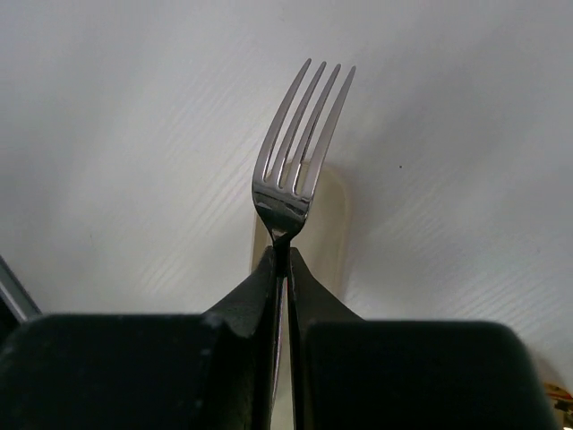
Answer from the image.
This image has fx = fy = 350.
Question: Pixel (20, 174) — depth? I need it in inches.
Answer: Pixel (20, 174) sits about 10.4 in away.

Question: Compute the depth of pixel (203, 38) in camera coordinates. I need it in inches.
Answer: About 7.8 in from the camera.

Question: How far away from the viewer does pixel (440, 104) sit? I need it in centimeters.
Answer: 16.1 cm, roughly.

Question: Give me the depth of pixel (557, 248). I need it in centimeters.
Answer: I'd estimate 15.3 cm.

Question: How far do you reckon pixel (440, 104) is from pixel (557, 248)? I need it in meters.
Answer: Best guess: 0.082 m.

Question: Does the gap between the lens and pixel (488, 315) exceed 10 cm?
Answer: yep

